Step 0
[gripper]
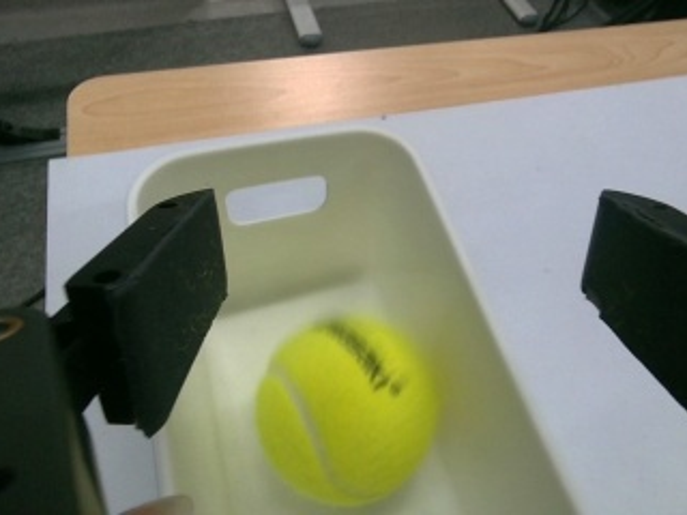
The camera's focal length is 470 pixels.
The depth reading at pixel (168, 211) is 93 millimetres.
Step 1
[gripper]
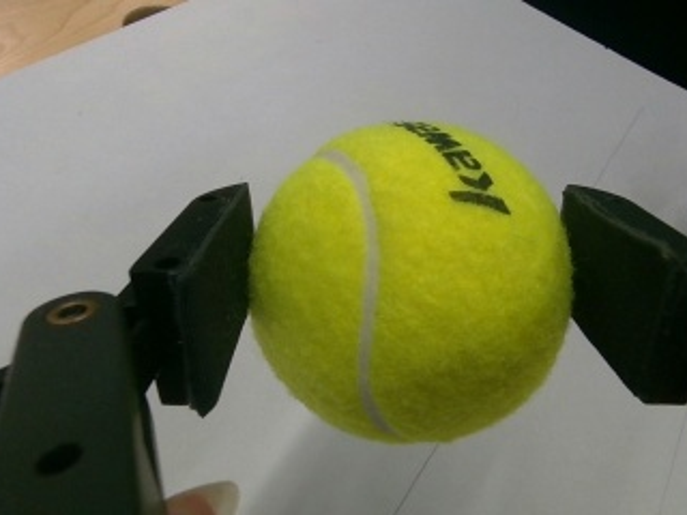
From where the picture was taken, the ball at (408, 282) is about 64 millimetres away.
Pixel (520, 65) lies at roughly 356 millimetres from the camera.
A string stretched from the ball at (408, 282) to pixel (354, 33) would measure 330 millimetres.
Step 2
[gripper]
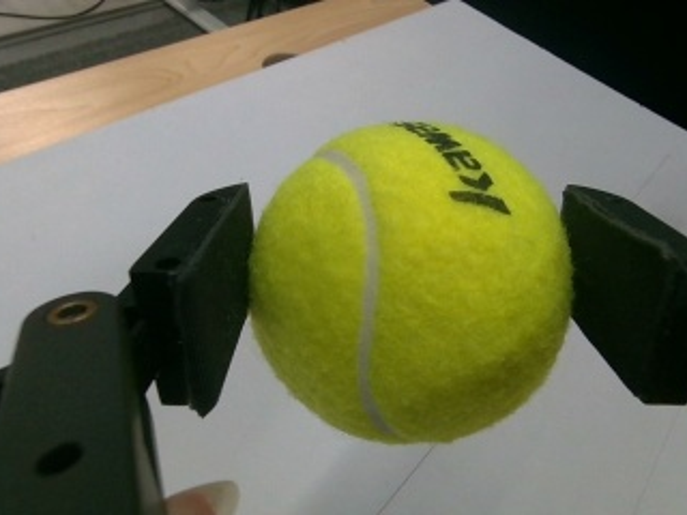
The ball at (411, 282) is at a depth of 64 millimetres.
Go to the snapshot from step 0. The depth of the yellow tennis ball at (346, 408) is 159 millimetres.
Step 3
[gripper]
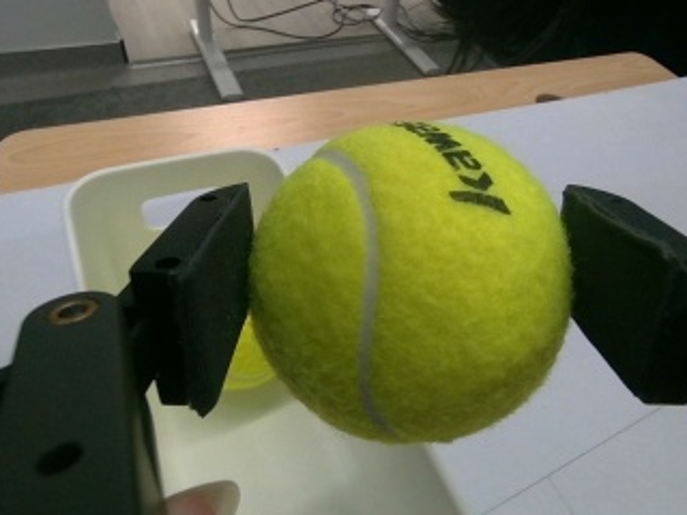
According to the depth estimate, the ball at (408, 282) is 65 millimetres from the camera.
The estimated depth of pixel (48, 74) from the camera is 1586 millimetres.
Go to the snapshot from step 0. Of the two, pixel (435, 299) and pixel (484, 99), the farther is pixel (484, 99).
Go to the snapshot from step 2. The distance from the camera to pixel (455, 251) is 65 millimetres.
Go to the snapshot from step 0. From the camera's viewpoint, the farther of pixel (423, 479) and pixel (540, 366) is pixel (540, 366).
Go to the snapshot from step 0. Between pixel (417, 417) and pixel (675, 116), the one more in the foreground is pixel (417, 417).
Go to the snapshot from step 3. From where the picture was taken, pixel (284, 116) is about 462 millimetres away.
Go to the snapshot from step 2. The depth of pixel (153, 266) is 72 millimetres.
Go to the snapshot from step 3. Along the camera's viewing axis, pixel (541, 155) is 432 millimetres out.
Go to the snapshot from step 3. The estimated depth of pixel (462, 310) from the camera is 65 millimetres.
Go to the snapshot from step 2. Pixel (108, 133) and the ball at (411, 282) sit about 332 millimetres from each other.
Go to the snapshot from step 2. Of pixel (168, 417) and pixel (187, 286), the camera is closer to pixel (187, 286).
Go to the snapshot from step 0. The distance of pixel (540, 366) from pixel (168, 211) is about 200 millimetres.
